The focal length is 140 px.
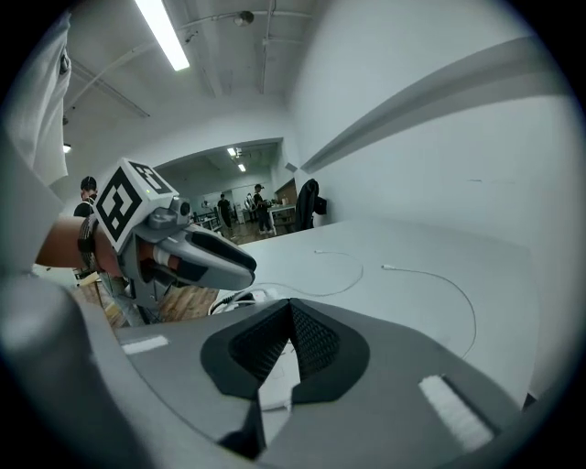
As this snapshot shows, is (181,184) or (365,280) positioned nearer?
(365,280)

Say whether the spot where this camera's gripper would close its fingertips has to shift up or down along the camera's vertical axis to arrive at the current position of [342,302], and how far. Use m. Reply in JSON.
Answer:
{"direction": "down", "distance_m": 0.100}

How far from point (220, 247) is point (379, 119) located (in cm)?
128.9

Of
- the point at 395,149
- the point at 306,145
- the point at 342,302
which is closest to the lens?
the point at 342,302

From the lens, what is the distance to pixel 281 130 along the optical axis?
7.559 feet

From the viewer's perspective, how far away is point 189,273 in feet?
0.354

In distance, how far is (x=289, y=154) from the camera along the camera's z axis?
241.6 centimetres

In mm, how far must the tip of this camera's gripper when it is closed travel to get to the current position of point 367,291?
262

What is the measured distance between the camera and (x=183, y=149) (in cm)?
198.2

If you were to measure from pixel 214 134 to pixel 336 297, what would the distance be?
10.176 ft

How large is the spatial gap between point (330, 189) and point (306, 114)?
1.115 m

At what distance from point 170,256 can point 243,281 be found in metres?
0.075

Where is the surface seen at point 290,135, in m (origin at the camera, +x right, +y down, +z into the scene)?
(-0.049, -1.877, 2.351)

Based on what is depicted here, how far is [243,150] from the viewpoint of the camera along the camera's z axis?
4.303 metres

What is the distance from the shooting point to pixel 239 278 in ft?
0.436

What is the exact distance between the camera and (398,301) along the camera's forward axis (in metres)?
0.222

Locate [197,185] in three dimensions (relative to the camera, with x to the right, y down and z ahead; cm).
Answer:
(-383.7, -185.1, 470.5)

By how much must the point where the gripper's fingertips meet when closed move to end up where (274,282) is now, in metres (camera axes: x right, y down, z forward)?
(-0.050, 0.098, 0.286)

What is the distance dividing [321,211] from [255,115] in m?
2.259

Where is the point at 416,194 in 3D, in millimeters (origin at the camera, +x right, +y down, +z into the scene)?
(787, -238, 692)

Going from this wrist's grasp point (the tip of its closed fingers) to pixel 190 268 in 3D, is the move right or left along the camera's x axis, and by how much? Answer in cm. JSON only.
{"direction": "left", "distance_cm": 8.8}

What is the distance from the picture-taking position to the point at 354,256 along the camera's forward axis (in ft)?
1.487

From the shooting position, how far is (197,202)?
4.854 metres

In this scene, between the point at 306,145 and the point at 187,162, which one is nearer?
the point at 306,145

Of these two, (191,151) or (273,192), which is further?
(273,192)

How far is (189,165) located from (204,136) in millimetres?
3555

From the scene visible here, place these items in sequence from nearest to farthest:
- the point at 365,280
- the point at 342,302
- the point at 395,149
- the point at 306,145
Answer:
the point at 342,302, the point at 365,280, the point at 395,149, the point at 306,145
